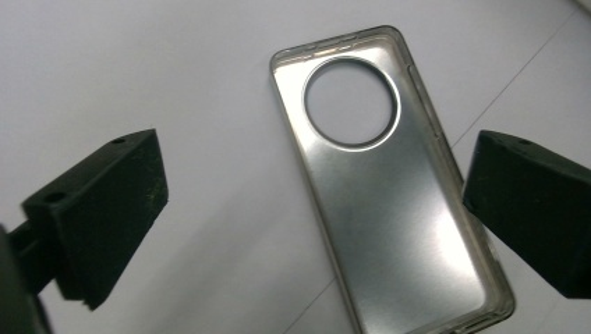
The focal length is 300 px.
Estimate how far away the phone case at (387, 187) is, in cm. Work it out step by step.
True size ~ 8.4 cm
Edges: (318, 215), (455, 160)
Size in pixels = sqrt((455 - 318)**2 + (215 - 160)**2) = 148 px
Depth = focal length * true size / size in pixels = 300 * 8.4 / 148 = 17.0 cm
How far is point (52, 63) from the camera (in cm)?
16.1
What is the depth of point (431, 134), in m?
0.173
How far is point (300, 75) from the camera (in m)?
0.173
